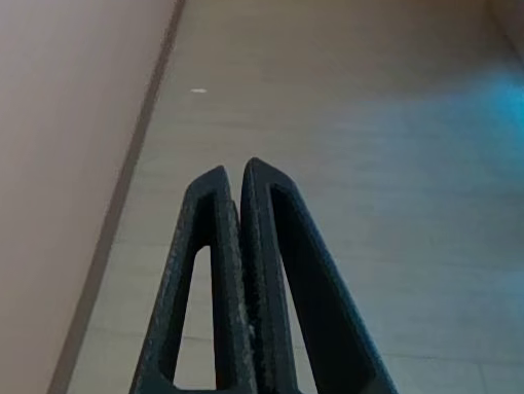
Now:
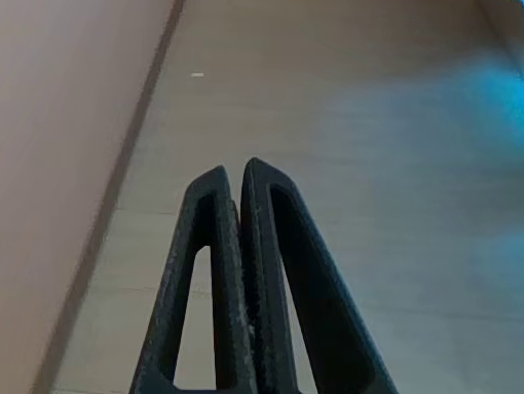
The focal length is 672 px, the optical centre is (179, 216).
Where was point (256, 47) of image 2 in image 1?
[259, 59]
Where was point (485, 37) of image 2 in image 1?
[498, 49]
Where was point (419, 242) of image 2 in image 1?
[439, 277]
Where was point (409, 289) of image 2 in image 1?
[431, 331]
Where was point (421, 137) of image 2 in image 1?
[436, 159]
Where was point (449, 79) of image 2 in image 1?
[463, 95]
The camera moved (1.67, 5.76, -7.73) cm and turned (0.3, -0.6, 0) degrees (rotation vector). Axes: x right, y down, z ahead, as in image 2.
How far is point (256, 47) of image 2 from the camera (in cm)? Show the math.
Match in image 1: (259, 59)
Lens distortion: small
Corrected for the turn = (259, 59) rotated by (-0.3, 0.6, 0) degrees = (266, 63)
Parallax in y = 63 - 47 = 16 px
Pixels from centre = 63 - 216 = -153 px
Depth = (focal length * move down - pixels from centre * move ahead) / parallax = (672 * 5.76 - (-153) * (-7.73)) / 16 = (3870.72 - 1182.69) / 16 = 2688.03 / 16 = 168.0 cm
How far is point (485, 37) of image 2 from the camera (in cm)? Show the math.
Match in image 1: (498, 49)
Lens distortion: small
Corrected for the turn = (498, 49) rotated by (-0.3, 0.6, 0) degrees = (506, 52)
Parallax in x = 506 - 485 = 21 px
Pixels from centre = 506 - 179 = 327 px
Depth = (focal length * move right - pixels from centre * move ahead) / parallax = (672 * 1.67 - 327 * (-7.73)) / 21 = (1122.24 - (-2527.71)) / 21 = 3649.95 / 21 = 173.8 cm
